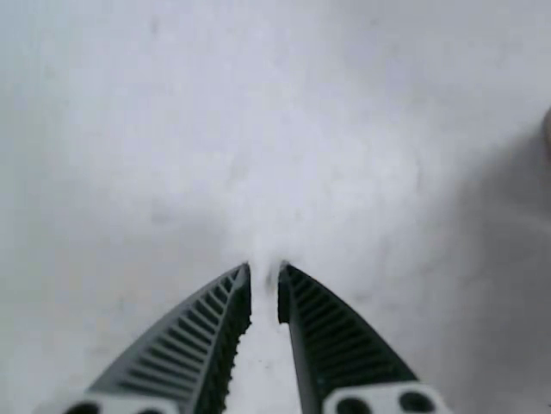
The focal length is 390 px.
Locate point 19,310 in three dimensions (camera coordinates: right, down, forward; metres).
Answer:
(-0.106, 0.042, 0.161)

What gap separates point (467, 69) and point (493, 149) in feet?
0.122

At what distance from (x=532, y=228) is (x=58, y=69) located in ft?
0.708

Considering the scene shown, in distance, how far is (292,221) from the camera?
164mm

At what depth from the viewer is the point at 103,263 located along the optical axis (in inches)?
6.43

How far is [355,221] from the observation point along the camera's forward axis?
0.536ft

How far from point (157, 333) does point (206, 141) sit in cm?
9.6

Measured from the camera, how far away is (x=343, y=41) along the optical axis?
175 millimetres

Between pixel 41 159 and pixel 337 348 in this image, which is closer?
pixel 337 348

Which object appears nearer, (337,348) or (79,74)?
(337,348)

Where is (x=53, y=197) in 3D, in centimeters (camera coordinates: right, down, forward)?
(-9.5, -0.5, 16.8)

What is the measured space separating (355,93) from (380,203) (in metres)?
0.049

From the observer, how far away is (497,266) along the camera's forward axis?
0.523 ft

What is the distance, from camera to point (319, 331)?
99 millimetres

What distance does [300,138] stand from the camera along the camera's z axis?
0.169 metres

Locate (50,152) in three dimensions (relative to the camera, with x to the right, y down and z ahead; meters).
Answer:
(-0.098, -0.024, 0.170)

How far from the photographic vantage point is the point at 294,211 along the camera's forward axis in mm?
165

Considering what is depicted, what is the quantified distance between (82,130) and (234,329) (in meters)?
0.119

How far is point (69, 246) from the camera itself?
0.540 feet

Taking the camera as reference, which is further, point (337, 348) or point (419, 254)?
point (419, 254)

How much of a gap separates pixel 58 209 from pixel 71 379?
0.228 ft
